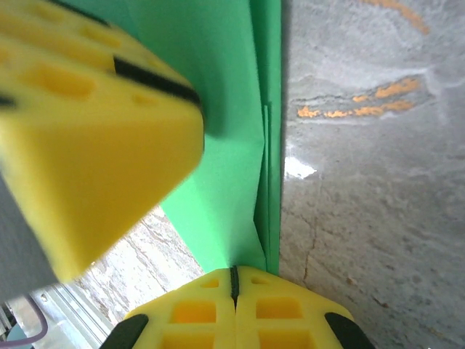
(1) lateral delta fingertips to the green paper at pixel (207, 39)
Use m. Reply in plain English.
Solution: 0.007 metres left, roughly.
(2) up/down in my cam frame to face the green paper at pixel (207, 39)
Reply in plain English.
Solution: Move up in the image.
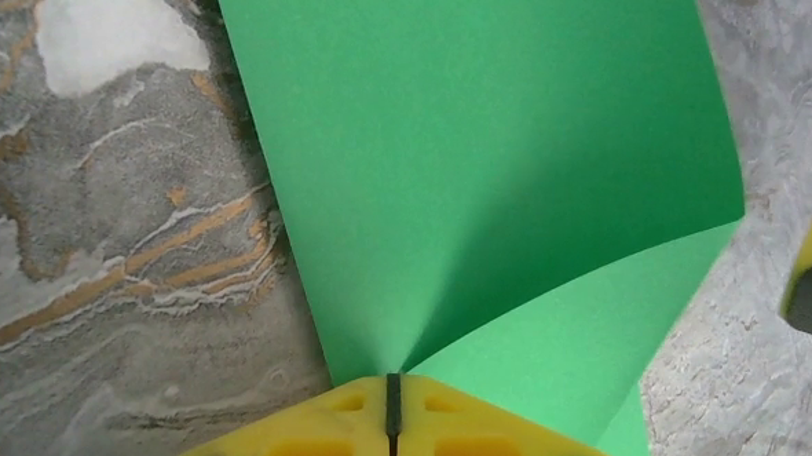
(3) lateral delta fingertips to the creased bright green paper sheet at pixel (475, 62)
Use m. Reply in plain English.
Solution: 0.015 metres right, roughly.
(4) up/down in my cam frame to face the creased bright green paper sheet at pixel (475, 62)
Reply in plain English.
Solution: Move up in the image.
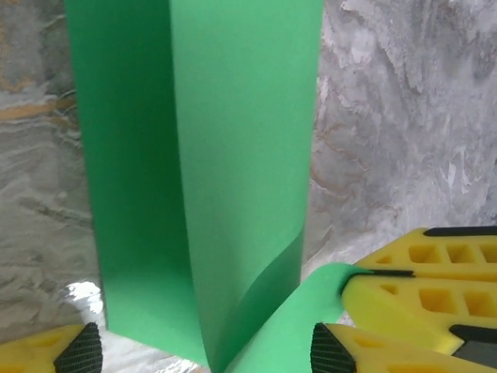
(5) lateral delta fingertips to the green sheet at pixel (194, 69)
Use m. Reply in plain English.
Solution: 0.003 metres left, roughly.
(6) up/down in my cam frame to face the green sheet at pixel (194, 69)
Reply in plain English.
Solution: Move up in the image.
